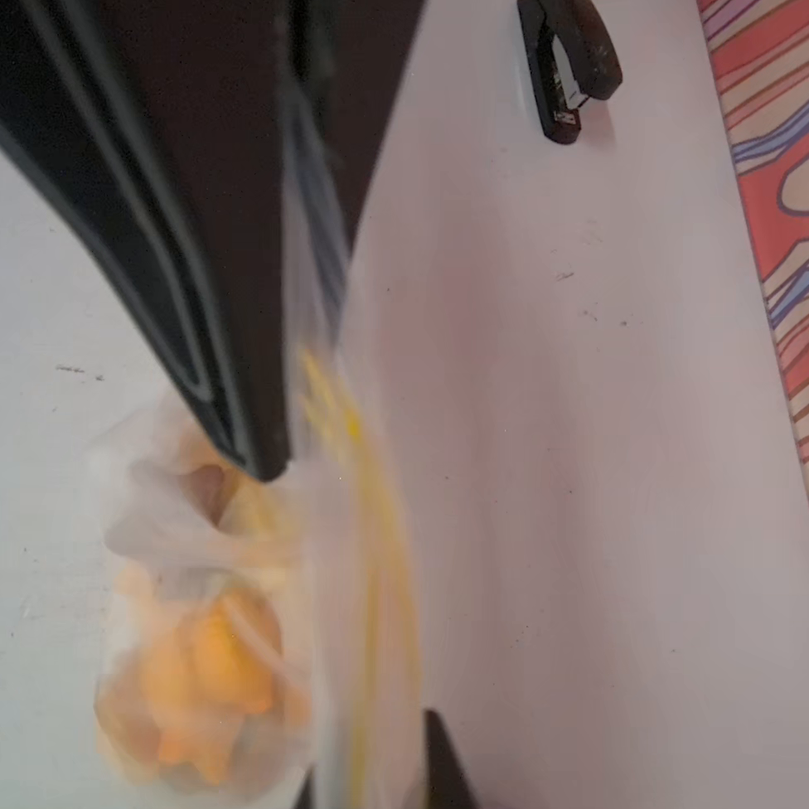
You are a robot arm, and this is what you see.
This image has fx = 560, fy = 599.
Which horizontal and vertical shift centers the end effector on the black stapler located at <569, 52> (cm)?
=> The move is 11.0 cm to the right and 13.0 cm up.
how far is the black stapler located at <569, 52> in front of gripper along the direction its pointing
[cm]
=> 36.0 cm forward.
